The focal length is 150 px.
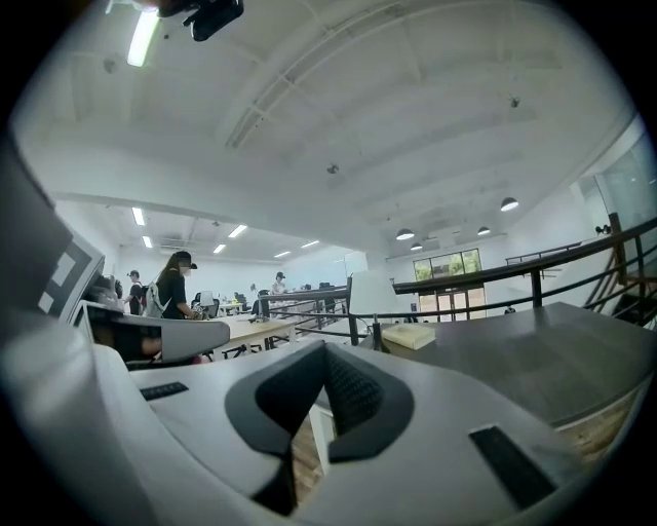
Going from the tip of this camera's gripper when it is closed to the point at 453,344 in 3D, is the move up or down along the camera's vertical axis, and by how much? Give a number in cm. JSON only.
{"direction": "down", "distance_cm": 29.8}

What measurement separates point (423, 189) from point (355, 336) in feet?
15.13

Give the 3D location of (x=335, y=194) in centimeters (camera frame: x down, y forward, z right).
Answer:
(-189.4, 408.2, 16.0)

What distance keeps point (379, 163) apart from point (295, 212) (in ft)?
7.14

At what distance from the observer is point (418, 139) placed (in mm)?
2329

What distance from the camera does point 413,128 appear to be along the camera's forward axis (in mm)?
2102

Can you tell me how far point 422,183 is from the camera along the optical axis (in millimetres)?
3683

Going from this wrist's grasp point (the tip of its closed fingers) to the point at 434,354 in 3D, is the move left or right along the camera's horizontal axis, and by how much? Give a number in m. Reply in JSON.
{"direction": "right", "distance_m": 0.419}

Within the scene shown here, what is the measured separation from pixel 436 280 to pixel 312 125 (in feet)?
9.11

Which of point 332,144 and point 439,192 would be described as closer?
point 332,144

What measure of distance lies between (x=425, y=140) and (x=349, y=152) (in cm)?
159.0

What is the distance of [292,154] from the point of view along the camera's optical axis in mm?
2574

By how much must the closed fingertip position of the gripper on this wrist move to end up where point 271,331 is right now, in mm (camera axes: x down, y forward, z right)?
(520, 1093, -479)

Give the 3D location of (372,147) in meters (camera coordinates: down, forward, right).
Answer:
(-2.279, 2.586, 0.841)

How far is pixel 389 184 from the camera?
12.415ft

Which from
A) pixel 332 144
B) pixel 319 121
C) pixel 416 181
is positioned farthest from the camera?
pixel 416 181

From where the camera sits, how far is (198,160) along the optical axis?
151.0 cm

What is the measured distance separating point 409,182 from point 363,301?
4.32m

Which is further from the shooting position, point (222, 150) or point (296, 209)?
point (296, 209)

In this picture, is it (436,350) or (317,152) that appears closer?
(436,350)

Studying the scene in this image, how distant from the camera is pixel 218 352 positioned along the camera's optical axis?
84.9 cm

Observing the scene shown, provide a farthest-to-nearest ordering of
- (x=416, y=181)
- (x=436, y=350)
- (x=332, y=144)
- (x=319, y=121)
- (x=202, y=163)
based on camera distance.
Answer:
(x=416, y=181) → (x=332, y=144) → (x=319, y=121) → (x=202, y=163) → (x=436, y=350)

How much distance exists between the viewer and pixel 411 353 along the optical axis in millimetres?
544

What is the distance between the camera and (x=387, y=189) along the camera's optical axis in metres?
4.00

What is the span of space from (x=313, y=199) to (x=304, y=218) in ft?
1.99

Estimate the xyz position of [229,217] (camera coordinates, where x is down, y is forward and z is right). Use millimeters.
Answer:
(-651, 1936, -1418)

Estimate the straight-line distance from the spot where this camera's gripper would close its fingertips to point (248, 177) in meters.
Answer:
2.86
